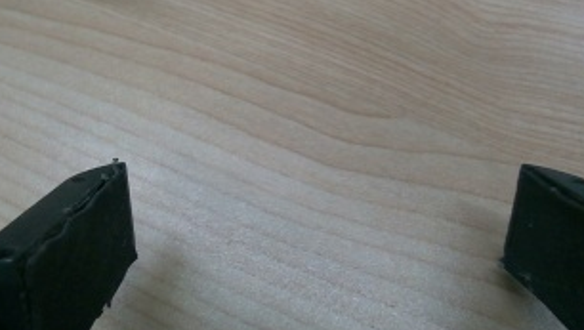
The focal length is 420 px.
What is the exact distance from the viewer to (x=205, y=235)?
0.116 meters

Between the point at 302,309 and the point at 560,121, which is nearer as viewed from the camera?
the point at 302,309

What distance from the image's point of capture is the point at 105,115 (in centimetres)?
13.2

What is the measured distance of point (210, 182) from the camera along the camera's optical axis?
0.123 m

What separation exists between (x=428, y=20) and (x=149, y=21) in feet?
0.326

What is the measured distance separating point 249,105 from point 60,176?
6.1 centimetres

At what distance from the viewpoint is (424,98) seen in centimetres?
13.2

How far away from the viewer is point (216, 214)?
11.9cm

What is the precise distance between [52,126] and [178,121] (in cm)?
4.1

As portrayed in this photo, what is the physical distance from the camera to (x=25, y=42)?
145mm

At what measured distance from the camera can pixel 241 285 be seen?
0.363 feet

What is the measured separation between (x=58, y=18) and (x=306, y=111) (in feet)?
0.328

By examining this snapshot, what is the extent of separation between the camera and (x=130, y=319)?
0.107 meters

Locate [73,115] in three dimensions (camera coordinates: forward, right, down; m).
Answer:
(0.133, -0.071, -0.016)

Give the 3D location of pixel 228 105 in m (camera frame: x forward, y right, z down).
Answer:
(0.133, -0.021, -0.019)

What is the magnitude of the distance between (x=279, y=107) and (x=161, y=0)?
0.065 m

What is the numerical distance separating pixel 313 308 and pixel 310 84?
0.069m

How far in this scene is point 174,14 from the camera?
0.149 m

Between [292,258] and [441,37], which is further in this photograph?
[441,37]

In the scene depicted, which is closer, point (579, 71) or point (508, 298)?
point (508, 298)

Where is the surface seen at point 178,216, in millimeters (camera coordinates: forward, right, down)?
(119, -33, 15)
